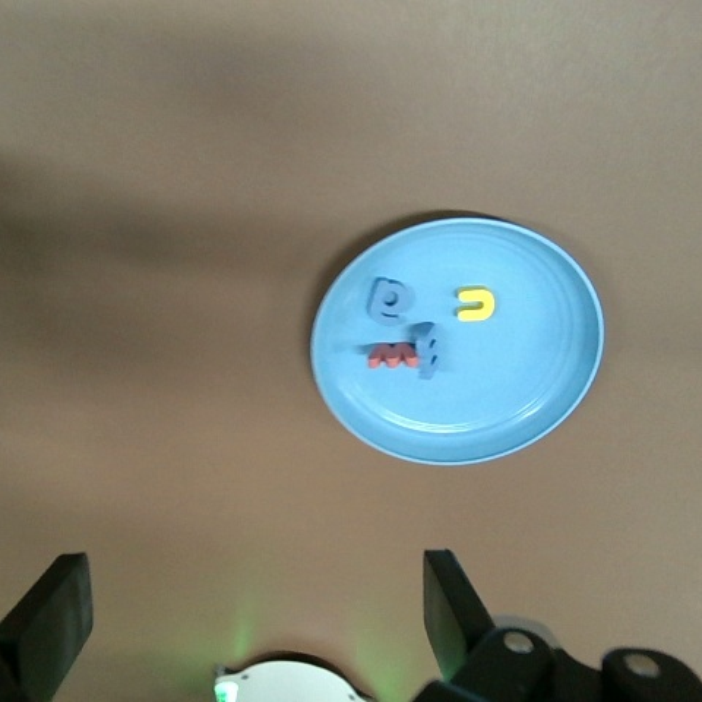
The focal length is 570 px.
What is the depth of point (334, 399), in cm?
42.7
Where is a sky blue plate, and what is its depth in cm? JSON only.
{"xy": [473, 388], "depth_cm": 42.9}
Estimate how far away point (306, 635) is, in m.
0.609
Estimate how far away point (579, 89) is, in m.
0.328
